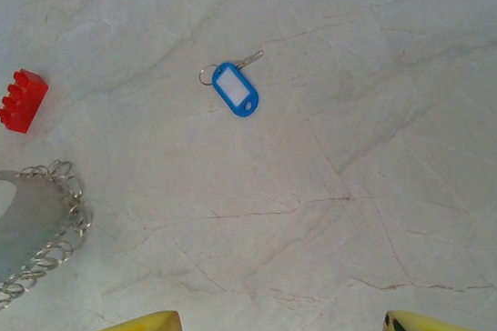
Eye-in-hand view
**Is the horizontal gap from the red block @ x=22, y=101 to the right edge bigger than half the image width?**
Yes.

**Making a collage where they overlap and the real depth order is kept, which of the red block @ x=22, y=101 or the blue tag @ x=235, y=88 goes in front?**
The blue tag.

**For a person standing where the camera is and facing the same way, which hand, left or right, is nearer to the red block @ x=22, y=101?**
Left.

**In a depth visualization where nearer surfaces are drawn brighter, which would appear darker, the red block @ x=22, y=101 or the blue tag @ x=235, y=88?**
The red block.

